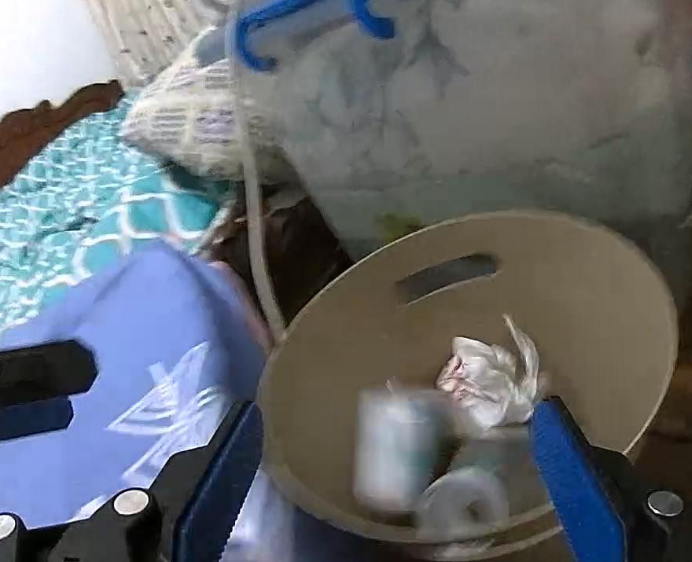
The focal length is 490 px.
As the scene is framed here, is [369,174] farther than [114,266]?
No

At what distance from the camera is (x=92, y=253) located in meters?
0.658

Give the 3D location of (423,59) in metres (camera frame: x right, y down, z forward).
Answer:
(0.048, -0.147, 0.294)

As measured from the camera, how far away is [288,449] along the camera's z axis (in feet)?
0.797

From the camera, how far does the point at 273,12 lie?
30.3cm

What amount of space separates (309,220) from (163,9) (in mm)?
1553

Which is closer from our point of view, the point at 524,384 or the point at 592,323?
the point at 592,323

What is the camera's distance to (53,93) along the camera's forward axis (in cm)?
197.5

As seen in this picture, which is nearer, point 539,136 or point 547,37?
point 547,37

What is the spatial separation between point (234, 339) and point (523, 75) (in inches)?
10.66

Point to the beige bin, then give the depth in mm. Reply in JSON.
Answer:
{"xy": [591, 288], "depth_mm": 253}

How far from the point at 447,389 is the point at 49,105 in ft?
8.018

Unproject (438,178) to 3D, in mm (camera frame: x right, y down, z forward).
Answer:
(72, -82, 372)

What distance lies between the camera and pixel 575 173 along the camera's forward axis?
0.955 ft

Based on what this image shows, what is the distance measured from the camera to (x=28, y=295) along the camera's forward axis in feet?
2.699

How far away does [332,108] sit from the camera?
39.3cm

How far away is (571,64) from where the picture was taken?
9.32 inches

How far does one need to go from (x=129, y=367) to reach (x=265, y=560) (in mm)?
238
